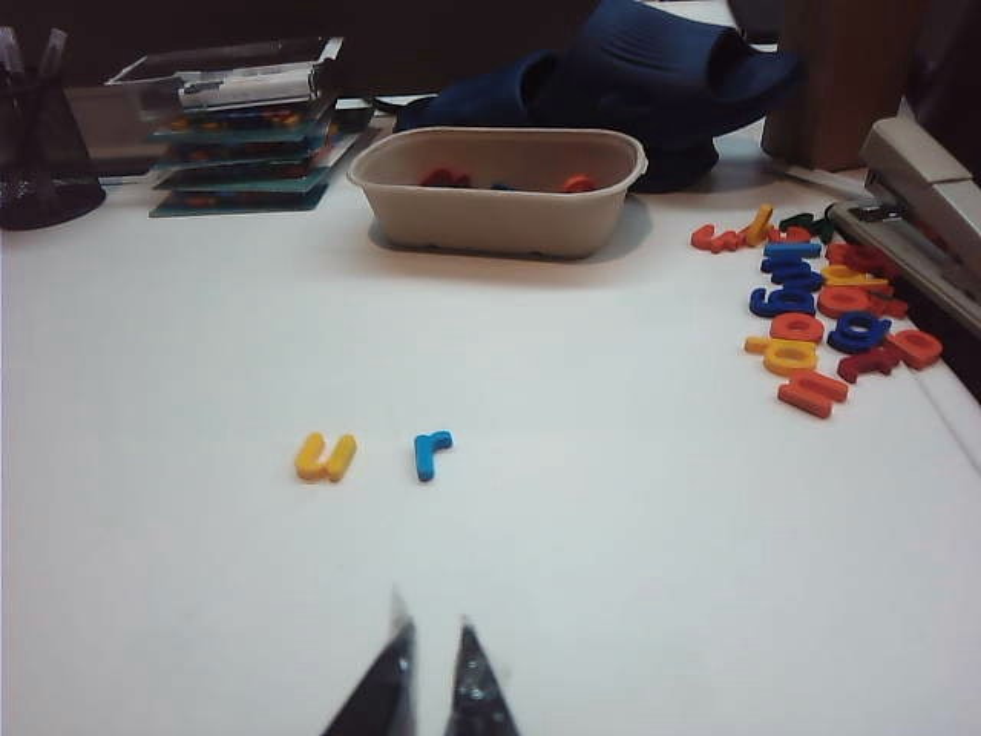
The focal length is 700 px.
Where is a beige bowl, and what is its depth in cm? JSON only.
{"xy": [494, 192], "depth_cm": 40.7}
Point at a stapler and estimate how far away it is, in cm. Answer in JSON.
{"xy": [920, 192], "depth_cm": 37.5}
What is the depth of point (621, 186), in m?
0.402
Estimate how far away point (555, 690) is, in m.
0.213
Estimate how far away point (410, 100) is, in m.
0.692
